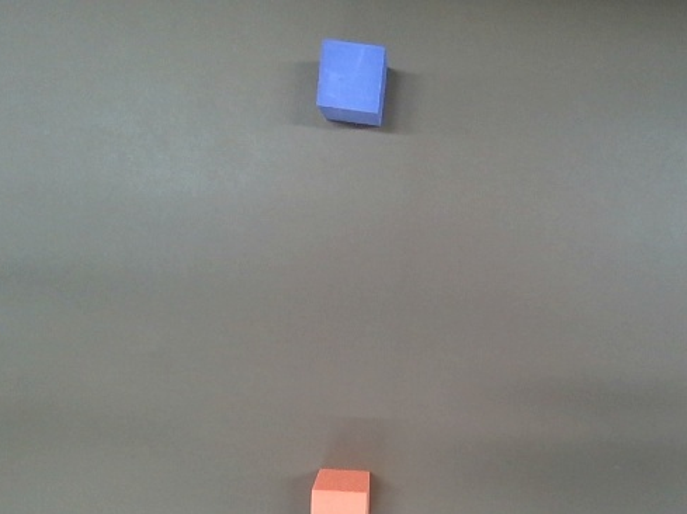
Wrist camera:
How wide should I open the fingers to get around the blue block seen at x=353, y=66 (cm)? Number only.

6.1

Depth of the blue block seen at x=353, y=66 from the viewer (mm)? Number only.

505

